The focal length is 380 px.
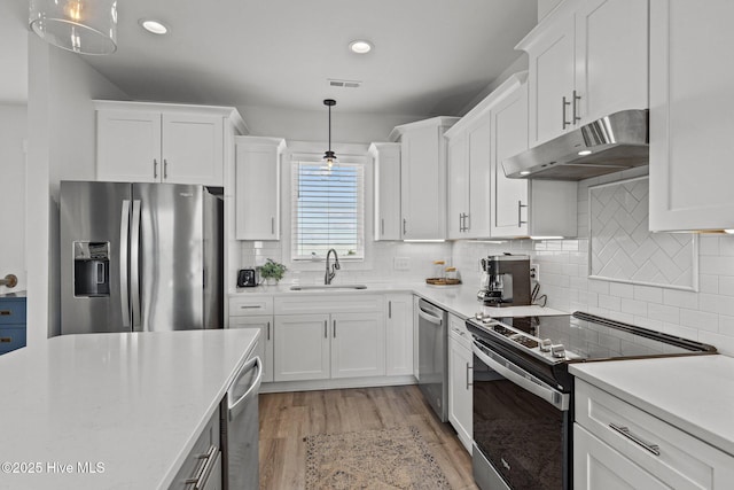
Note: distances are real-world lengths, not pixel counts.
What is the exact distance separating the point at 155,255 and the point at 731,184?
3.00 m

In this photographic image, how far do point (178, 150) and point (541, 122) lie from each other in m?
2.77

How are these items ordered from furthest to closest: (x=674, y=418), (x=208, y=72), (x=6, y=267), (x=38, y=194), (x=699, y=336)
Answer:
(x=6, y=267)
(x=208, y=72)
(x=38, y=194)
(x=699, y=336)
(x=674, y=418)

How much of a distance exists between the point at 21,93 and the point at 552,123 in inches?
182

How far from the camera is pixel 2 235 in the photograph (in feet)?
12.5

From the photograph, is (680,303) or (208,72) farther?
(208,72)

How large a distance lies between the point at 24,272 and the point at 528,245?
4816 millimetres

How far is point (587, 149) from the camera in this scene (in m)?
1.47

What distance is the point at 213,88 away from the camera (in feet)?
11.3

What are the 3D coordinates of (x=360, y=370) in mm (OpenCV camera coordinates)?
(-57, 1132, 3428)

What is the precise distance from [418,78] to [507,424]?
2677mm

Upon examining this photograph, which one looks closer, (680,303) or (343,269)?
(680,303)

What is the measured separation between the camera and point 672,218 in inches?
48.8

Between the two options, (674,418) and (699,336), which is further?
(699,336)

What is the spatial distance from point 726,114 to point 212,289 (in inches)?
122

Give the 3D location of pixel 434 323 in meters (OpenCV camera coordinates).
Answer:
(0.50, 0.58, 2.80)

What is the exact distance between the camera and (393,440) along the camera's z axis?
2.53 metres

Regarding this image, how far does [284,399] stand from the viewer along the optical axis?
3223mm

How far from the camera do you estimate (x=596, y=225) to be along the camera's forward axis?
2.06 m

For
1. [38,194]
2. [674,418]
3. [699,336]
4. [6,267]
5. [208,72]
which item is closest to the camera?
[674,418]

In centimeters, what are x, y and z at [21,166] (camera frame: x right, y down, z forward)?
(-351, -79, 384)

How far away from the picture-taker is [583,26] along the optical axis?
164 centimetres

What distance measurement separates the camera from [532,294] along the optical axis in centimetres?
257
